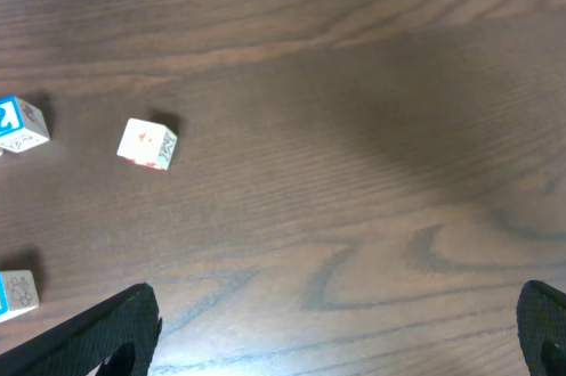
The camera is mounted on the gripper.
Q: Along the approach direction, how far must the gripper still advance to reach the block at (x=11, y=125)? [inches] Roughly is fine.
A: The fingertips would draw even with the block at (x=11, y=125) after a forward move of 8 inches.
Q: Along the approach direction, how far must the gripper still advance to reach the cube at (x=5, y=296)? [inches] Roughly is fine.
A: The fingertips would draw even with the cube at (x=5, y=296) after a forward move of 5 inches.
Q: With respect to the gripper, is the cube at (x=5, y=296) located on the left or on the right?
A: The cube at (x=5, y=296) lies to the gripper's left.
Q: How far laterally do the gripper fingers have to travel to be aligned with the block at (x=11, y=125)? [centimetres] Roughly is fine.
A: Seen from the wrist camera, the block at (x=11, y=125) is offset from the fingertips by 24 centimetres left.
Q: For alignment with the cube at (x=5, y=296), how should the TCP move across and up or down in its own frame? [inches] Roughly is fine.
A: The sideways and vertical offset from the gripper's axis to the cube at (x=5, y=296) is 9 inches left and 4 inches down.
